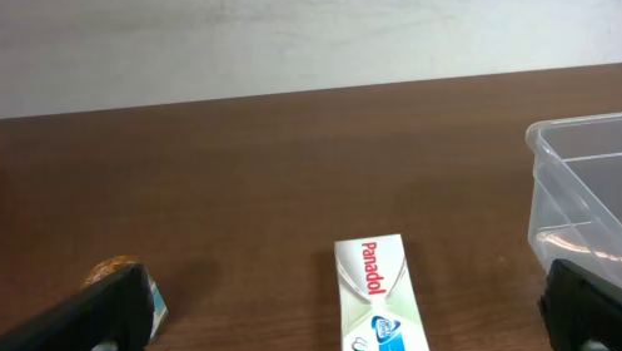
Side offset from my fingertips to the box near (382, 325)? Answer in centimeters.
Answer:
Roughly 1.9 cm right for the box near (382, 325).
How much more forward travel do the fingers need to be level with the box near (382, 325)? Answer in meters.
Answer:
About 0.096 m, forward only.
